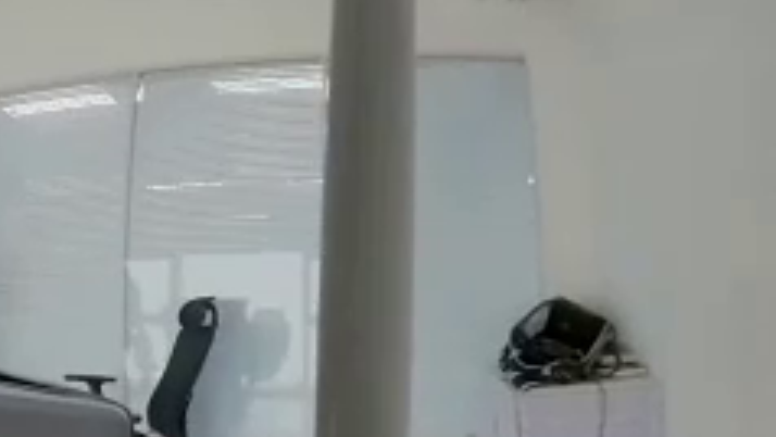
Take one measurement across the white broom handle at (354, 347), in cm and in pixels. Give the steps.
Actual size: about 1.9 cm
Opposite edges: (316, 347), (410, 347)
Size in the image = 410 - 316 = 94 px
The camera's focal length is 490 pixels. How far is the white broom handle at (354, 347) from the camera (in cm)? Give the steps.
Depth = focal length * actual size / size in the image = 490 * 1.9 / 94 = 9.9 cm
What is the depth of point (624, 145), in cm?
200.2
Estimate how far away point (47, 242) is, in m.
2.515
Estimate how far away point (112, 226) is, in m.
2.510
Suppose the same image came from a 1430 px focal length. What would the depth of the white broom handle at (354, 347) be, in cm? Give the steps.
Depth = focal length * actual size / size in the image = 1430 * 1.9 / 94 = 28.9 cm
